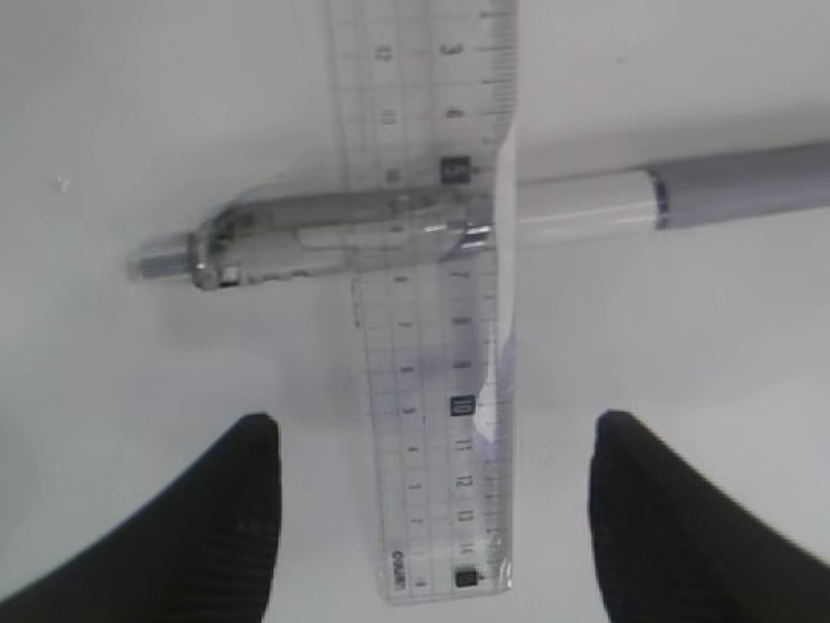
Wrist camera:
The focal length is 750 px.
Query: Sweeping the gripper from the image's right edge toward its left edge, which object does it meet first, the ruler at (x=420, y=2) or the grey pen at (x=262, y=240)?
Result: The ruler.
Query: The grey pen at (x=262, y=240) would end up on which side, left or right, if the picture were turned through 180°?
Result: Right.
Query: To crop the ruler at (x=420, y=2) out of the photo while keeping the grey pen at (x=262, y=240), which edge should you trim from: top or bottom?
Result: Top.
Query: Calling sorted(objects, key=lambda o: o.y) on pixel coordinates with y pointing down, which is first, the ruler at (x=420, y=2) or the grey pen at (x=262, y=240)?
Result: The ruler.
